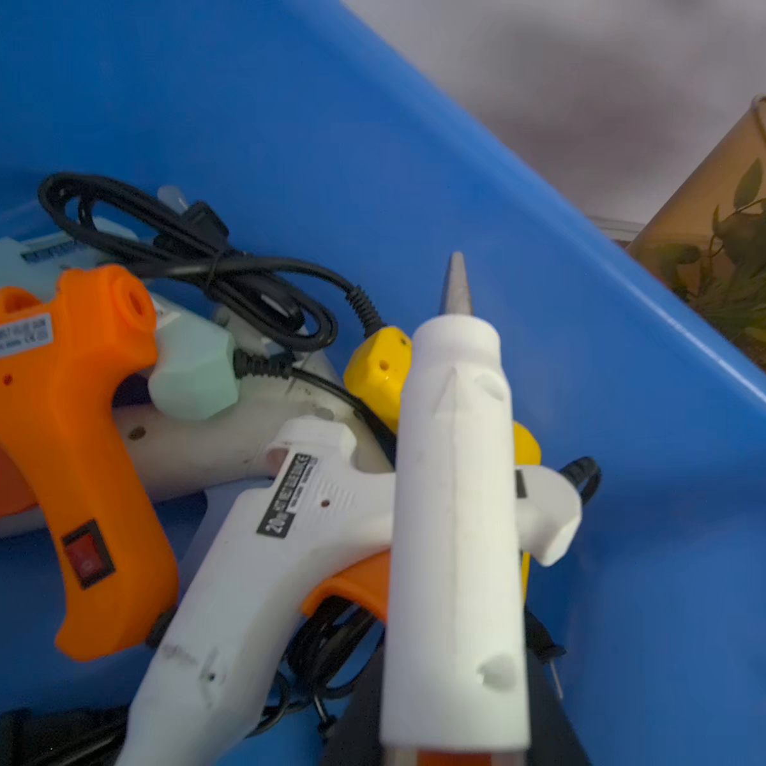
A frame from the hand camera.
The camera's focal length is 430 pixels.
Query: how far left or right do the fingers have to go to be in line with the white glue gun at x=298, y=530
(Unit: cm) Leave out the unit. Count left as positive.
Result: 4
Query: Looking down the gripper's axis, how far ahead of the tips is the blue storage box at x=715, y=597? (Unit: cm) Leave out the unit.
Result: 7
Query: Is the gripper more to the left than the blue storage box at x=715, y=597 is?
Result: Yes
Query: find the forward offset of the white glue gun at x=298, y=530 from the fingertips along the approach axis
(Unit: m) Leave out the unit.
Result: 0.03
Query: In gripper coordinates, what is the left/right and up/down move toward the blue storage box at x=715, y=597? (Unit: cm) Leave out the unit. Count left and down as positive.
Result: [-12, 6]
